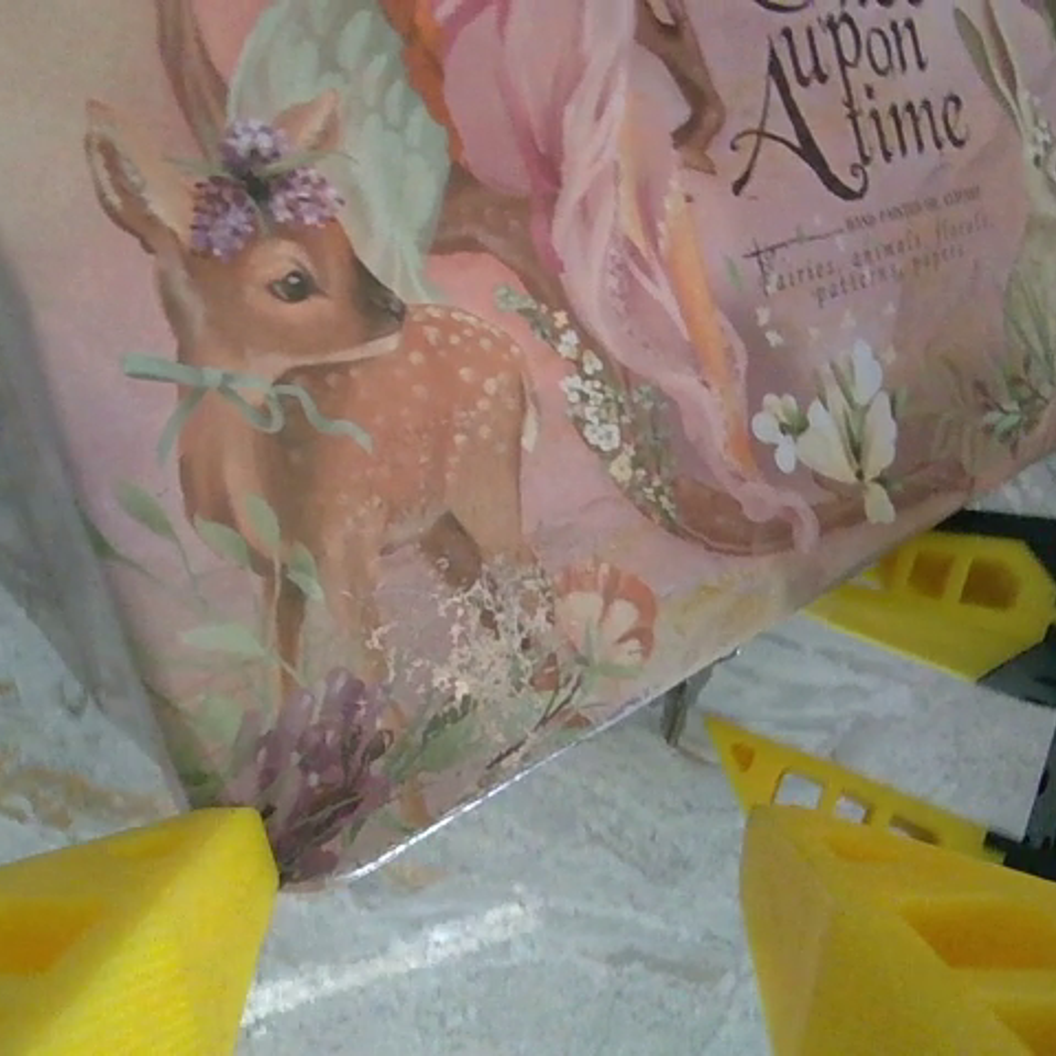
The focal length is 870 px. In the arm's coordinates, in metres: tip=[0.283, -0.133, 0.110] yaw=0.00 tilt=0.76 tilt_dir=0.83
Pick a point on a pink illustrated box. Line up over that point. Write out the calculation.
Pink illustrated box: pixel (478, 353)
Spot straight below the gripper: (435, 825)
Offset right in the picture ~ 0.005 m
Offset up in the picture ~ 0.058 m
Picture right, in the arm's axes = (cos(yaw), sin(yaw)) = (cos(0.00), sin(0.00)) = (1.000, 0.000)
Picture up, in the arm's axes = (-sin(yaw), cos(yaw)) = (0.000, 1.000)
Move = offset right * picture right + offset up * picture up = 0.005 * (1.000, 0.000) + 0.058 * (0.000, 1.000) = (0.005, 0.058) m
New position = tip + move = (0.283, -0.133) + (0.005, 0.058) = (0.288, -0.075) m
Distance to move = sqrt(0.005**2 + 0.058**2) = 0.058 m
Lined up before the move (within 0.02 m)? 0.058 >= 0.02, so no
